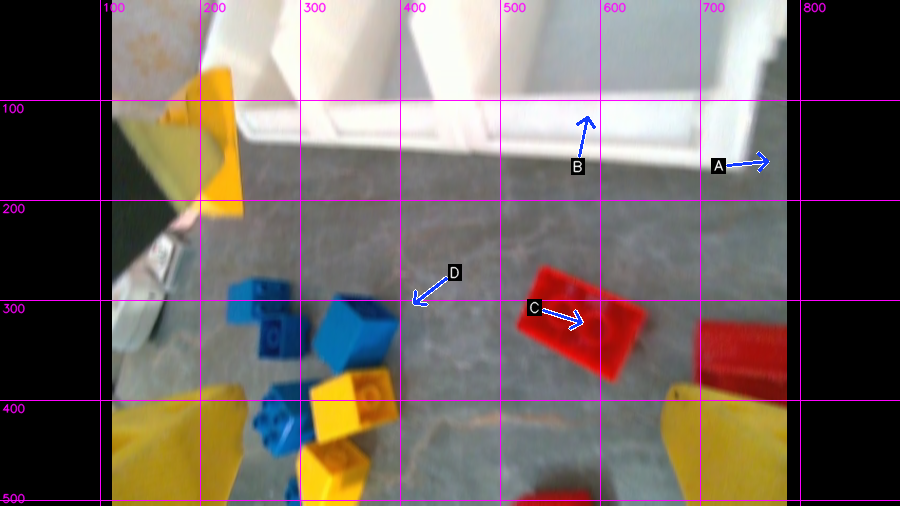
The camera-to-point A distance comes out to 162 mm.
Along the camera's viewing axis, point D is 258 mm out.
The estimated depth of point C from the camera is 173 mm.
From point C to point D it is 115 mm.
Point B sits 167 mm from the camera.
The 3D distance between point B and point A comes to 73 mm.
